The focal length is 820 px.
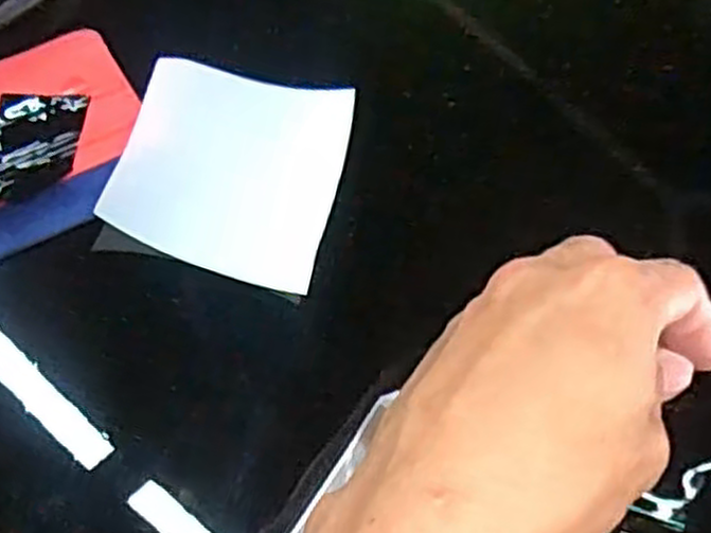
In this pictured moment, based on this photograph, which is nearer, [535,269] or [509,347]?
[509,347]

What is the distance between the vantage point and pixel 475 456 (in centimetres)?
20.5

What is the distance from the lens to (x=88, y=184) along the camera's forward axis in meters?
0.270

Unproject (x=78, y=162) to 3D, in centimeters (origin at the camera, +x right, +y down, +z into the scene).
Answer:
(-9.5, -3.6, 26.9)

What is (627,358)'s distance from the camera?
22.4 cm

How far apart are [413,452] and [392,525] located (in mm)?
20

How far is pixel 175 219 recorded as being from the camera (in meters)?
0.272

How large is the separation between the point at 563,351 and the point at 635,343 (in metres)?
0.017

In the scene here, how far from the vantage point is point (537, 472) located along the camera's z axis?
0.666ft

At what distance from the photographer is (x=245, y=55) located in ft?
1.956

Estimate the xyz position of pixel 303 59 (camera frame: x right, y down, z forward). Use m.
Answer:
(-0.043, -0.159, 0.644)

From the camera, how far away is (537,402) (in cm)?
21.5

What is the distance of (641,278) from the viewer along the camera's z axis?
0.241 m

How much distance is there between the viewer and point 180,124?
0.921ft

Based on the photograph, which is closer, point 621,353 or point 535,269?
point 621,353

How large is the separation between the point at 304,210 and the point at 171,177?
4.9cm

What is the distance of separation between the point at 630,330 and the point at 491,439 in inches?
1.86

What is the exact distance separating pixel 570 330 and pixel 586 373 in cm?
1.3

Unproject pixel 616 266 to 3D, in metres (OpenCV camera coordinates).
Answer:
(0.066, 0.000, 0.244)

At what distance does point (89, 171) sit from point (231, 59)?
344 millimetres
